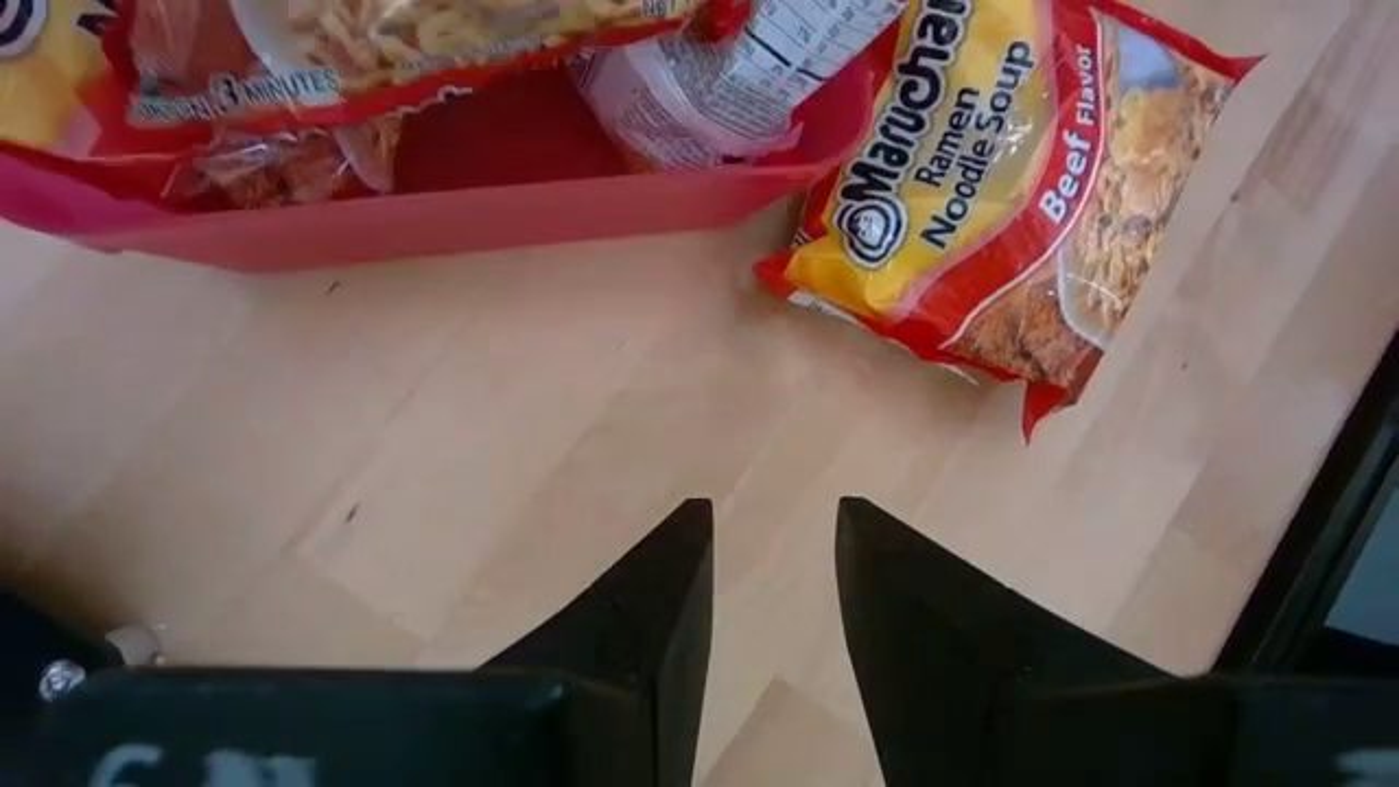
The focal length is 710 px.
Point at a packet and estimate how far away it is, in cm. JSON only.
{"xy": [696, 99], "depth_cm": 16.4}
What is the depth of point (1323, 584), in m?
0.268
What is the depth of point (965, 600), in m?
0.072
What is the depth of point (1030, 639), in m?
0.063
